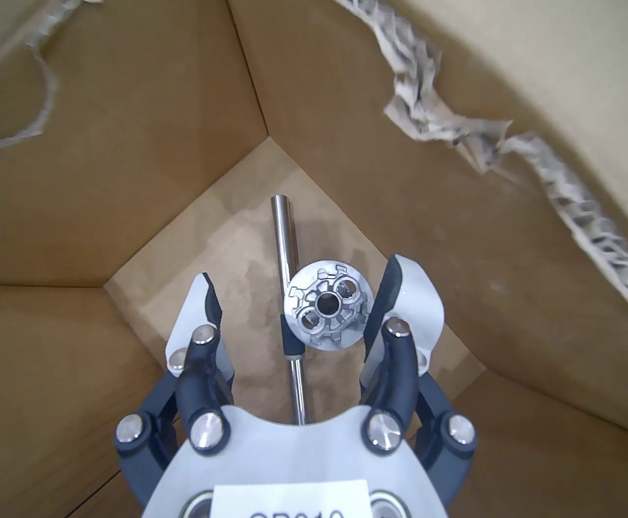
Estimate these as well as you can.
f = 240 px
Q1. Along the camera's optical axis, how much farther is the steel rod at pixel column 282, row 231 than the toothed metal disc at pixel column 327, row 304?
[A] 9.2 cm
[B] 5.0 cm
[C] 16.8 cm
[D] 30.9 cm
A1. [B]

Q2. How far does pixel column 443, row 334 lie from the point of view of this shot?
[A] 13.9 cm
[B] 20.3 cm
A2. [B]

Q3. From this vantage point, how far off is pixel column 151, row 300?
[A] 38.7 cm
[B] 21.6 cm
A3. [B]

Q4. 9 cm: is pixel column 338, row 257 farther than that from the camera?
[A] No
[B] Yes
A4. [B]

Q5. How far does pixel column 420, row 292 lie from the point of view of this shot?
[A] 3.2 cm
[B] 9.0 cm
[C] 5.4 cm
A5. [B]

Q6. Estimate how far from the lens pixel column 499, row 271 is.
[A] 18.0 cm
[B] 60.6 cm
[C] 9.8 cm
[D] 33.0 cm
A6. [C]

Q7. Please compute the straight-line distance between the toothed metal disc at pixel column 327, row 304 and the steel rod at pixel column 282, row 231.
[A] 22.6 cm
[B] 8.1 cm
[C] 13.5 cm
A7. [B]

